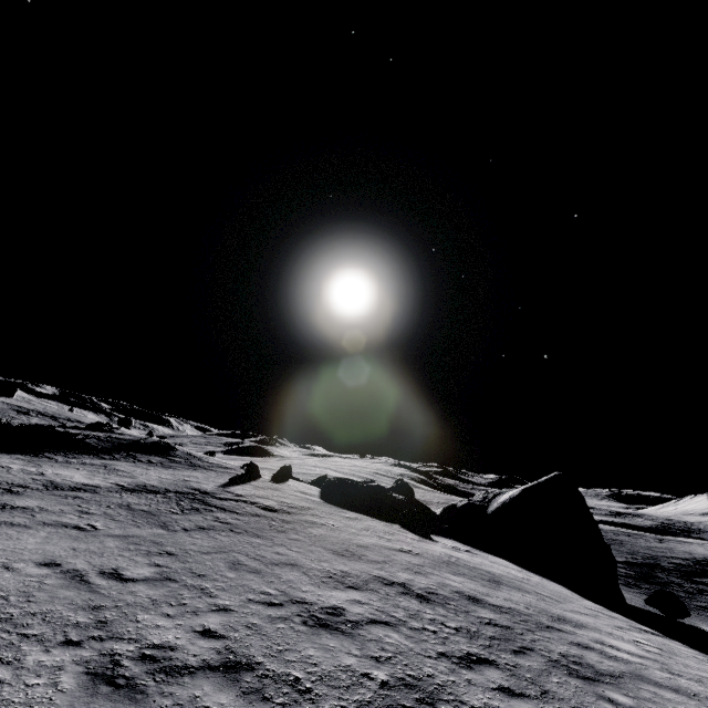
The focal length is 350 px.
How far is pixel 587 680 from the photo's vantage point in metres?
7.51

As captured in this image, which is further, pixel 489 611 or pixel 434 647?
pixel 489 611

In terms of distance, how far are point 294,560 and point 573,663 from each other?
8139 millimetres

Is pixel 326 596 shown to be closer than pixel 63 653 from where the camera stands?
No

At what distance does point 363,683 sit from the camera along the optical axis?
20.3 feet

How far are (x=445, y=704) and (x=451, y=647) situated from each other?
6.87ft

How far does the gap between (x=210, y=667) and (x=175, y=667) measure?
56cm

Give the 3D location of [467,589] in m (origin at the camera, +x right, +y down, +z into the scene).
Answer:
(3.91, 8.10, 12.20)

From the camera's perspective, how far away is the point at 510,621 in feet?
33.1

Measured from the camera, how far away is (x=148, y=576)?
9.17 m

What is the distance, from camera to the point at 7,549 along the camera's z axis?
9.52m

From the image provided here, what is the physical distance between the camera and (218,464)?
3625 centimetres

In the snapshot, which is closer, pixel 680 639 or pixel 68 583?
pixel 68 583

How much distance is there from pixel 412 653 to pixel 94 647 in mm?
5958

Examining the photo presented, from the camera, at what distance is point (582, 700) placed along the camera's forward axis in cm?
674

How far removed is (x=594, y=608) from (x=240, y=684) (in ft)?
48.9

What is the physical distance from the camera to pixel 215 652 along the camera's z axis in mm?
6453

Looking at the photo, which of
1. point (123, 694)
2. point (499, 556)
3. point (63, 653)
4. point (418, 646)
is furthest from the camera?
point (499, 556)

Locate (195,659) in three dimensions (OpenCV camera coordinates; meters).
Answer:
(-2.76, 5.31, 6.15)

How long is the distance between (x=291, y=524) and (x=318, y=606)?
864 centimetres

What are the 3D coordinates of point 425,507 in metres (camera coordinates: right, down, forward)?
(6.02, 12.94, 29.89)

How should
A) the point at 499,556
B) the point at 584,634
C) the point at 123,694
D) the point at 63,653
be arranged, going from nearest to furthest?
the point at 123,694 → the point at 63,653 → the point at 584,634 → the point at 499,556

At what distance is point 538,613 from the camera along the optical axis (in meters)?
11.4
